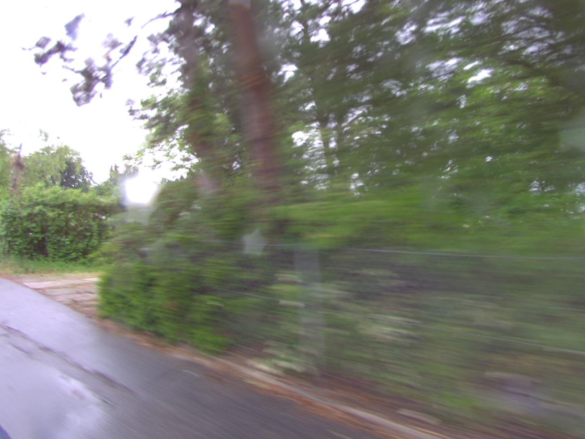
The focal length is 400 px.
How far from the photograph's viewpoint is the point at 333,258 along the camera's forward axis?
12.7 ft

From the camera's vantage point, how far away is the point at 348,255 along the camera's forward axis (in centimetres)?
346

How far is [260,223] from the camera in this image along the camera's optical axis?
14.3ft

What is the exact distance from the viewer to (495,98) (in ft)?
9.50

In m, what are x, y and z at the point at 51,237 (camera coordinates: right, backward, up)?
(-8.40, -13.74, -0.60)

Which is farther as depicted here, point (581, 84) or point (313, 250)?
point (313, 250)

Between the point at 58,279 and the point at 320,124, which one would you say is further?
the point at 58,279

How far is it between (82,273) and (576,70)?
14.4 metres

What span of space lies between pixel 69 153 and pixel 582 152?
22.8 m

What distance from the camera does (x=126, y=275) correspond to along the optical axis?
1329 centimetres

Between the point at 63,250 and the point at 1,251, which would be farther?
the point at 63,250

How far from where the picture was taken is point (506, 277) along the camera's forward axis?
3569mm

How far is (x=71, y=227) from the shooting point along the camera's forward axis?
14.7 meters

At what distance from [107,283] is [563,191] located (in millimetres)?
10376

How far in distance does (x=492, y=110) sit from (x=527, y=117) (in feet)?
1.14

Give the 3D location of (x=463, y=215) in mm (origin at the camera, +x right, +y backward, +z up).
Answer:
(1355, -3146, 35)

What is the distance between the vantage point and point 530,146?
100 inches

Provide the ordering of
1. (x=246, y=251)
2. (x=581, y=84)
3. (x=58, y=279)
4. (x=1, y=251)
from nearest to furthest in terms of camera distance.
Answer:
(x=581, y=84) < (x=246, y=251) < (x=58, y=279) < (x=1, y=251)

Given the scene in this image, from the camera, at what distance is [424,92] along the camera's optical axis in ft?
7.48

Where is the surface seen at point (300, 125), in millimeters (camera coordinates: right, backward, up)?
(74, -3668, 847)

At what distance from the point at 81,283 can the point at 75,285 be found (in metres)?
0.36

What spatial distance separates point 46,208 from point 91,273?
109 inches

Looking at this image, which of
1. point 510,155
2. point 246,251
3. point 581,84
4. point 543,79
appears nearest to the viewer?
point 581,84
